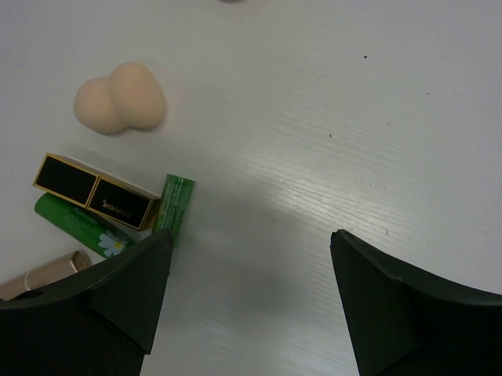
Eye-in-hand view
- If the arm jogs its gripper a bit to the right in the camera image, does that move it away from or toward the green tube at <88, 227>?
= away from
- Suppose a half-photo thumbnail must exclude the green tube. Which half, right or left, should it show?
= right
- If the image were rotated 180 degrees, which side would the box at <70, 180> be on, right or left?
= right
